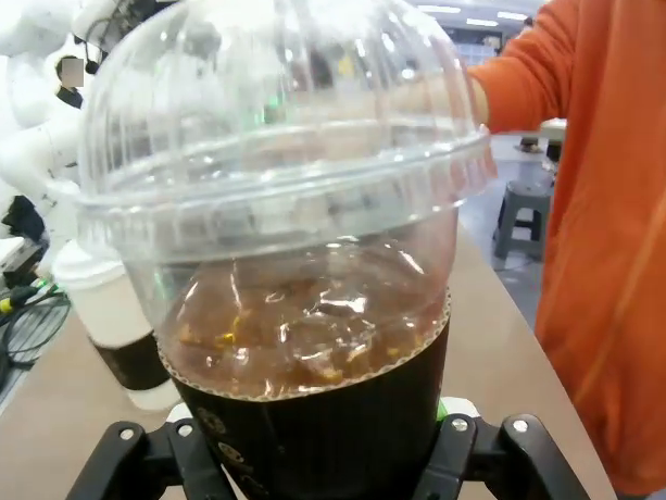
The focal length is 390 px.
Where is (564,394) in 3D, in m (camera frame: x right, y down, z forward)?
(0.218, 0.134, 0.309)

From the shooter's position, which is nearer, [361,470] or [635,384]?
[361,470]

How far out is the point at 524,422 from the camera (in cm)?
9.0

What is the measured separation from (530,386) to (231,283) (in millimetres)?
351

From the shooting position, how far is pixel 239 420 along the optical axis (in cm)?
6.9

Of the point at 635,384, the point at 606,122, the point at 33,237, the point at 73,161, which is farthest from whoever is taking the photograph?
the point at 33,237

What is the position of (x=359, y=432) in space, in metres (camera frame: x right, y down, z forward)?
(0.005, 0.035, 0.071)

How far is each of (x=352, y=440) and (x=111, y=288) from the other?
0.796ft

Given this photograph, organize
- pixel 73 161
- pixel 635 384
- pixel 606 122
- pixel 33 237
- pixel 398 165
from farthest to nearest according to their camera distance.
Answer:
pixel 33 237, pixel 73 161, pixel 606 122, pixel 635 384, pixel 398 165

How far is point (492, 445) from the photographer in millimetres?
89

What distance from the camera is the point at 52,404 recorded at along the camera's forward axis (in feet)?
1.061

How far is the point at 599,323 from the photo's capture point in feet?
1.063

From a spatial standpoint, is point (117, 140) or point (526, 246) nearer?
point (117, 140)

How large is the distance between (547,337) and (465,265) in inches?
6.15

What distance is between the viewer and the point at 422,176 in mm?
65

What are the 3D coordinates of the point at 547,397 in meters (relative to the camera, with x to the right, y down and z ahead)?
(0.198, 0.135, 0.309)

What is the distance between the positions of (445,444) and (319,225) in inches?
2.59

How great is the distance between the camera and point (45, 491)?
0.751 feet

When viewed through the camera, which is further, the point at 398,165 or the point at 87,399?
the point at 87,399

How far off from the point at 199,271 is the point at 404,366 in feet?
0.135

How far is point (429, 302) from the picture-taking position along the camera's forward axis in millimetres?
74

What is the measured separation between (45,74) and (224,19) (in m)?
0.980

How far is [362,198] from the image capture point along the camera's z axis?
0.062 metres
